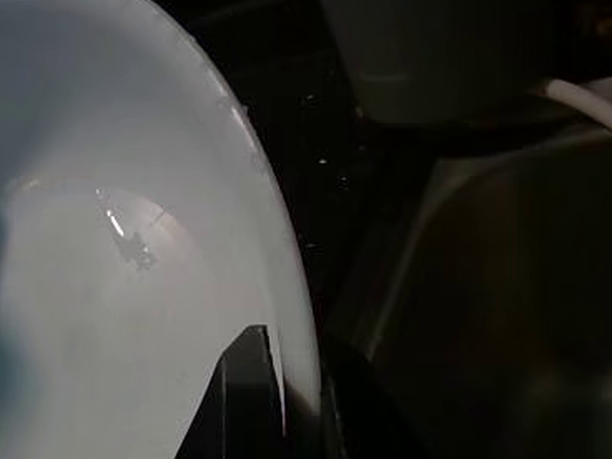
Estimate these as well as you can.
Q1. The spot at pixel (396, 270) or the plate at (30, 306), farther from camera?
A) the spot at pixel (396, 270) B) the plate at (30, 306)
A1. A) the spot at pixel (396, 270)

Q2. Who's farther from the camera here, the spot at pixel (458, 77) or the spot at pixel (197, 248)?
A) the spot at pixel (458, 77) B) the spot at pixel (197, 248)
A2. A) the spot at pixel (458, 77)

Q3. Depth-wise, which is further back, the spot at pixel (74, 223) or the spot at pixel (448, 74)?
A) the spot at pixel (74, 223) B) the spot at pixel (448, 74)
A3. B) the spot at pixel (448, 74)

Q4. What's the z-distance of the spot at pixel (569, 145) from the camera?
A) 36.5 cm B) 146.6 cm C) 73.2 cm
A4. A) 36.5 cm

